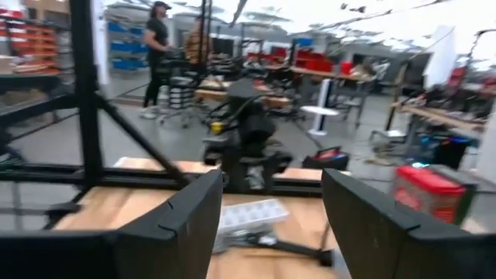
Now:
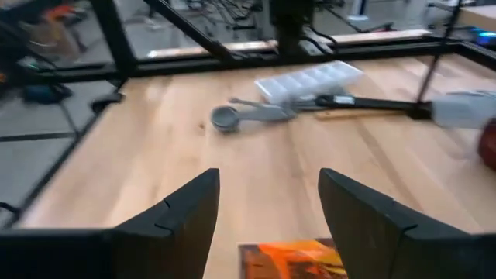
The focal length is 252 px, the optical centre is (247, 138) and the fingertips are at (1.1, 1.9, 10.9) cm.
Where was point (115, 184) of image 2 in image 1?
out of view
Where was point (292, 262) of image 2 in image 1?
out of view
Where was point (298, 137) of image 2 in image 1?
[224, 272]
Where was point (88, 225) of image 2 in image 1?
out of view
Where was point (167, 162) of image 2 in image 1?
out of view
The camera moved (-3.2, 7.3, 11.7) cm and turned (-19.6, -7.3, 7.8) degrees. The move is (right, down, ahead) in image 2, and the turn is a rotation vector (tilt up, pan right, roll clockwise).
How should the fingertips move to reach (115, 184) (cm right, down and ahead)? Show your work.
Same point in image 1: out of view, so can't triangulate
Estimated depth: about 30.3 cm
Right of the camera = (x - centre x) * depth / focal length = (115 - 247) * 30.3 / 252 = -15.9 cm
Down from the camera = (y - centre y) * depth / focal length = (184 - 138) * 30.3 / 252 = 5.5 cm
Offset = (right, down, depth) - fingertips = (-15.9, 5.5, 30.3) - (1.1, 1.9, 10.9) = (-17.0, 3.6, 19.4) cm
Between the fingers? no
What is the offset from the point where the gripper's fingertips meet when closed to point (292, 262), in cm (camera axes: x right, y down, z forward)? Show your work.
Same point in image 1: out of view, so can't triangulate
Estimated depth: about 19.7 cm
Right of the camera = (x - centre x) * depth / focal length = (292 - 247) * 19.7 / 252 = 3.5 cm
Down from the camera = (y - centre y) * depth / focal length = (262 - 138) * 19.7 / 252 = 9.7 cm
Offset = (right, down, depth) - fingertips = (3.5, 9.7, 19.7) - (1.1, 1.9, 10.9) = (2.4, 7.8, 8.8) cm
Between the fingers? no
